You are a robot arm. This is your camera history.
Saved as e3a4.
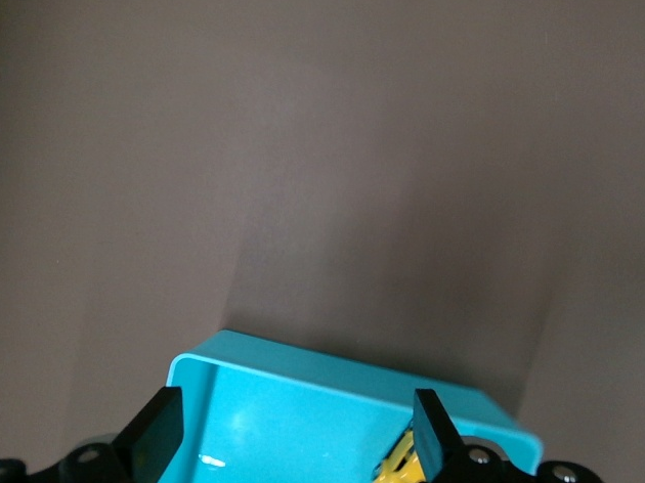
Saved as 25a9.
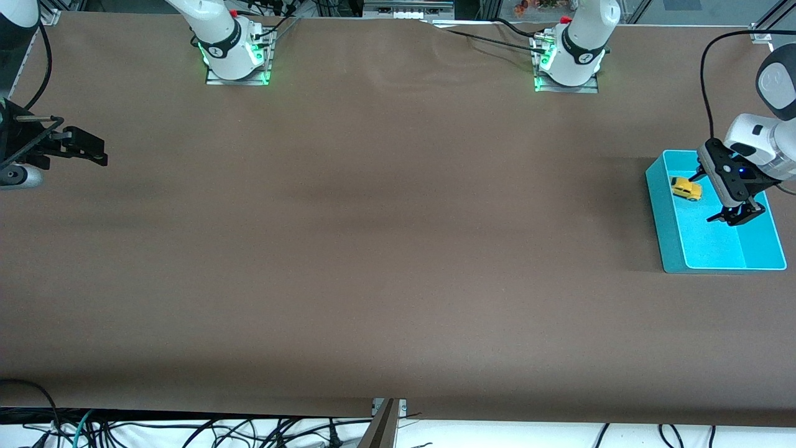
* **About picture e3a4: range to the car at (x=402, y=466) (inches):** 15.6
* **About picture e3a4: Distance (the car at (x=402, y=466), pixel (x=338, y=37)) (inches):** 17.2
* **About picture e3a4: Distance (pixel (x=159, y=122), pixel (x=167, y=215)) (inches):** 3.8
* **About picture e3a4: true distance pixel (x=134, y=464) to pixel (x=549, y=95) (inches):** 17.8
